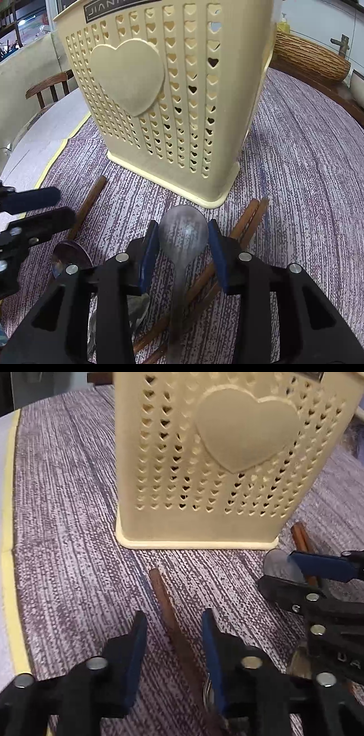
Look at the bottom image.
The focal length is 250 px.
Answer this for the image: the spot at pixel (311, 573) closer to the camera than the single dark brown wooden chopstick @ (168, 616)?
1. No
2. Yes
1

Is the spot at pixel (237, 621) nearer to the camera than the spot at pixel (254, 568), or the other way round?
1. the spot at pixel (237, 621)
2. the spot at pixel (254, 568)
1

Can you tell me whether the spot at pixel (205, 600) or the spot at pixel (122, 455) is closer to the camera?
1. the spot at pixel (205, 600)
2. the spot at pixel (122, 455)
2

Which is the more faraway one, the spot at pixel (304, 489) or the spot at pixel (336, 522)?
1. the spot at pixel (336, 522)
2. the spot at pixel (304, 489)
1

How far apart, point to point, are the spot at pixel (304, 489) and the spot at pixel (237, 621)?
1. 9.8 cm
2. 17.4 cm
1

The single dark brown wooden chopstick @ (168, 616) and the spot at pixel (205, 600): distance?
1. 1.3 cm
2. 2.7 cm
2

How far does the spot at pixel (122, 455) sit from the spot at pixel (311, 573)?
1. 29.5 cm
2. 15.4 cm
2

